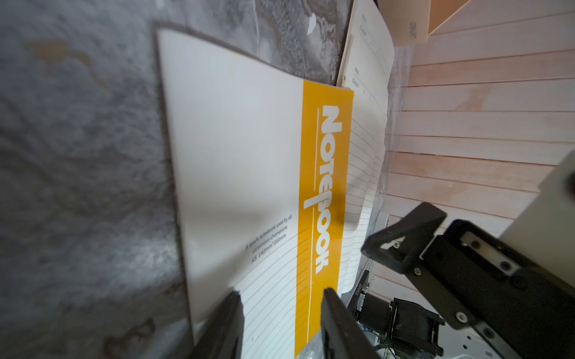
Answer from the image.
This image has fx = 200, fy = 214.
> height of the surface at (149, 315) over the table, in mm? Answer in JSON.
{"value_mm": 0}
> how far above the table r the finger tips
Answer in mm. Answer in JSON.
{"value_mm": 21}
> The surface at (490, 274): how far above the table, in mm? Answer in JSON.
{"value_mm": 119}
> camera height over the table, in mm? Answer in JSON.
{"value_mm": 63}
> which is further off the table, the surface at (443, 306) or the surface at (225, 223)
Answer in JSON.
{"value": "surface at (443, 306)"}
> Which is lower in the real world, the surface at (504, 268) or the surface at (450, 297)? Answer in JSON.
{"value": "surface at (450, 297)"}
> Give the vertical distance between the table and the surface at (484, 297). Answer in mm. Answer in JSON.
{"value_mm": 118}
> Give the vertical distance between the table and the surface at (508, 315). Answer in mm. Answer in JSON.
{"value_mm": 130}
